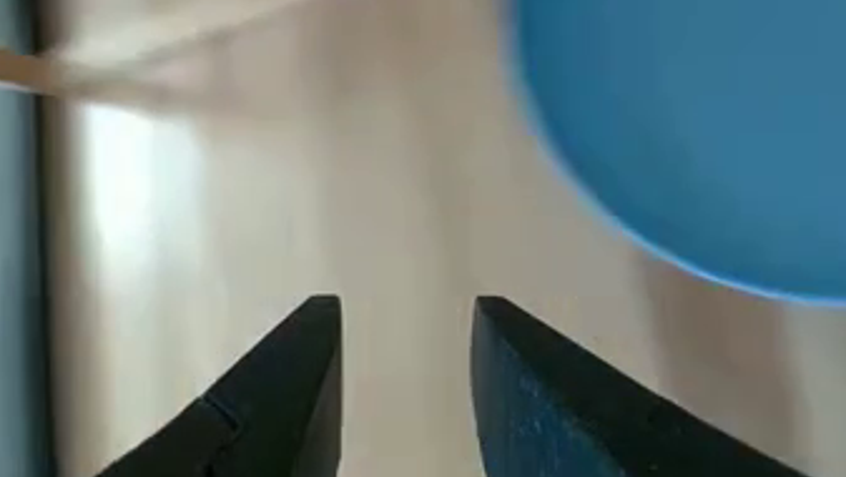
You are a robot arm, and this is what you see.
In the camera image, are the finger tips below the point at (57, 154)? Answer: yes
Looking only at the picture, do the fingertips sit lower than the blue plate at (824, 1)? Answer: yes
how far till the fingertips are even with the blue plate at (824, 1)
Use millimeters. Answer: 153
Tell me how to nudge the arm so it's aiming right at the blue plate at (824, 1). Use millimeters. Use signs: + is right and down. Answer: (+135, -27)
